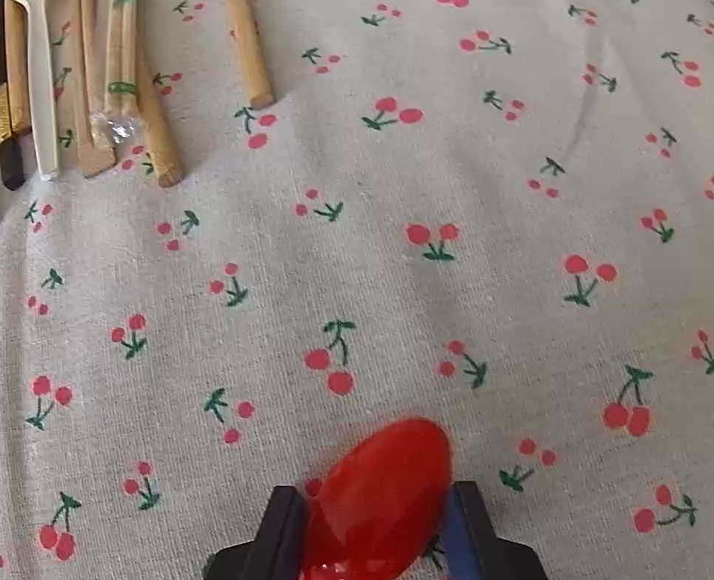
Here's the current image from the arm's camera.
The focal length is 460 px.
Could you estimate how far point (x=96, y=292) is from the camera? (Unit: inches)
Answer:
Approximately 5.6 inches.
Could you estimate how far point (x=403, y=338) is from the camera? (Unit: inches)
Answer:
Approximately 5.3 inches.
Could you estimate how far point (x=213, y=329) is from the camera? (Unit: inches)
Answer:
Approximately 5.4 inches.
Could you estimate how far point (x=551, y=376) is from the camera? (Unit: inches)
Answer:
Approximately 5.0 inches.
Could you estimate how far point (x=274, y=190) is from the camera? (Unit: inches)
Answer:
Approximately 6.0 inches.
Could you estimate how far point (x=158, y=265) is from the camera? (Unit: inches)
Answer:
Approximately 5.7 inches.
